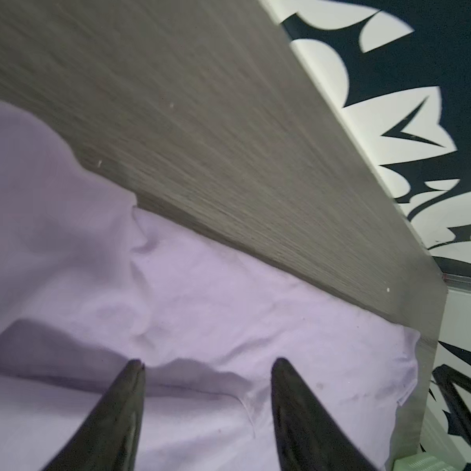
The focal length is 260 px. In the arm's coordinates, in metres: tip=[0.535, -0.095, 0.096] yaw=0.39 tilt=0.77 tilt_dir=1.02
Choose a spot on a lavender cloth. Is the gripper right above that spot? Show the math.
Lavender cloth: at (6, 267)
Going straight down, the gripper lands at: (125, 319)
Gap right in the picture ≈ -0.053 m
Gap up in the picture ≈ 0.034 m
Picture right, in the arm's axes = (cos(yaw), sin(yaw)) = (cos(0.39), sin(0.39)) = (0.925, 0.380)
Picture up, in the arm's axes = (-sin(yaw), cos(yaw)) = (-0.380, 0.925)
Move = gap right × picture right + gap up × picture up = -0.053 × (0.925, 0.380) + 0.034 × (-0.380, 0.925) = (-0.062, 0.011) m
New position = tip + move = (0.535, -0.095) + (-0.062, 0.011) = (0.473, -0.084) m
Distance to move = √((-0.062)² + 0.011²) = 0.063 m
Lined up (within 0.02 m)? 0.063 ≥ 0.02, so no
